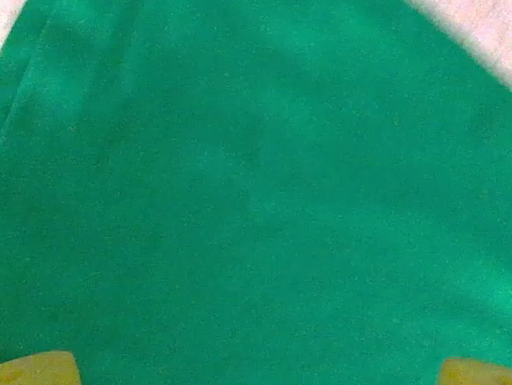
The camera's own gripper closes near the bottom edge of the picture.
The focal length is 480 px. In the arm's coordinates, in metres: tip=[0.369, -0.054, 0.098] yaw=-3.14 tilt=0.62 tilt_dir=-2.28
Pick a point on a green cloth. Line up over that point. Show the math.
Green cloth: pixel (240, 186)
Spot straight below the gripper: (153, 296)
Offset right in the image ≈ 0.033 m
Offset up in the image ≈ 0.040 m
Image right, in the arm's axes = (cos(yaw), sin(yaw)) = (cos(-3.14), sin(-3.14)) = (-1.000, -0.002)
Image up, in the arm's axes = (-sin(yaw), cos(yaw)) = (0.002, -1.000)
Move = offset right × image right + offset up × image up = 0.033 × (-1.000, -0.002) + 0.040 × (0.002, -1.000) = (-0.033, -0.040) m
Target = tip + move = (0.369, -0.054) + (-0.033, -0.040) = (0.336, -0.094) m
Length of the move = √((-0.033)² + (-0.040)²) = 0.052 m
Already lined up (within 0.02 m)? 0.052 ≥ 0.02, so no
